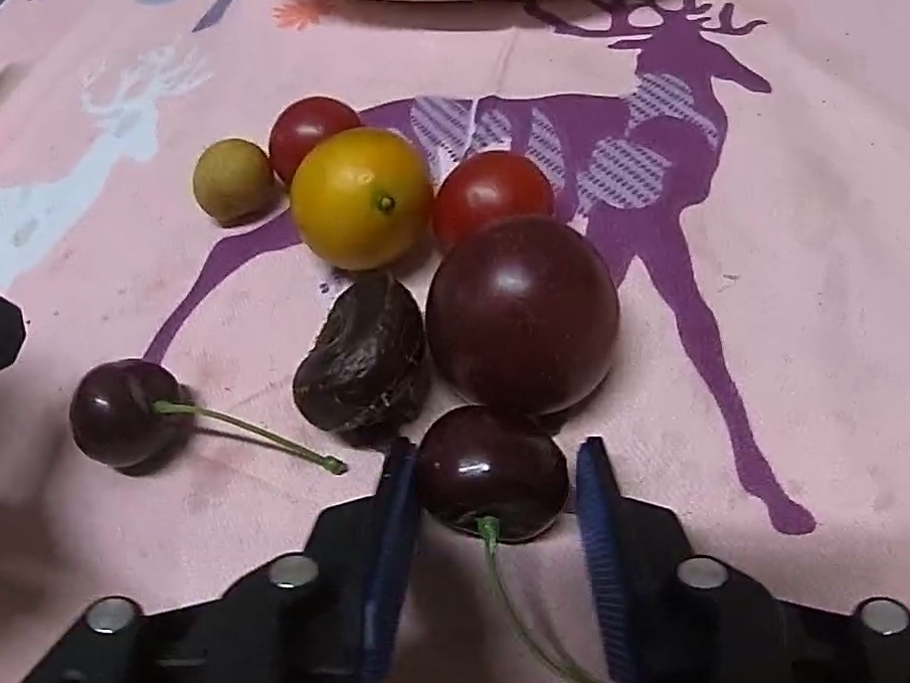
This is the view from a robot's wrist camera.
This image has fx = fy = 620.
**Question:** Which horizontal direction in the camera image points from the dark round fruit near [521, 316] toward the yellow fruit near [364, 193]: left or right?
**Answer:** Left

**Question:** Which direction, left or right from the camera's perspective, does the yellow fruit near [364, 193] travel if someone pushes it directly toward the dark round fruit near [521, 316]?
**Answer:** Right

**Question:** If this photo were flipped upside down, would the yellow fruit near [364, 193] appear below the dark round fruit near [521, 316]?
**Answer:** Yes

